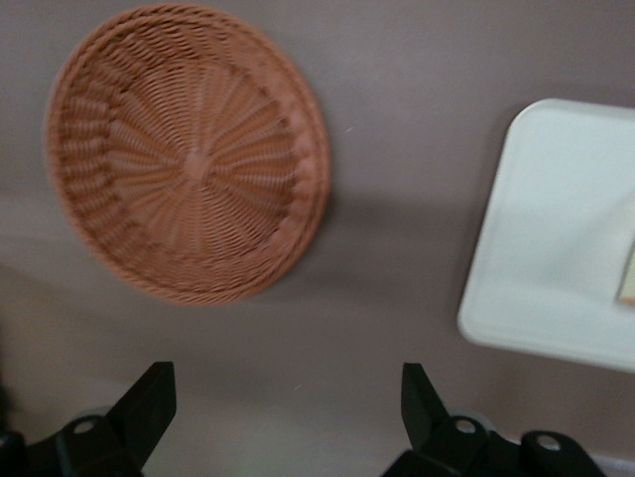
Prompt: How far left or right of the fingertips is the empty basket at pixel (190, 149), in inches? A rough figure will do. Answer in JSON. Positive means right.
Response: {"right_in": -5}

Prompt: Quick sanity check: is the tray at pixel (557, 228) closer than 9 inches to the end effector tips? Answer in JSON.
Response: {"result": false}

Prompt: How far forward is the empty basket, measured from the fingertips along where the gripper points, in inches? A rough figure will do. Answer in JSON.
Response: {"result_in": 11}

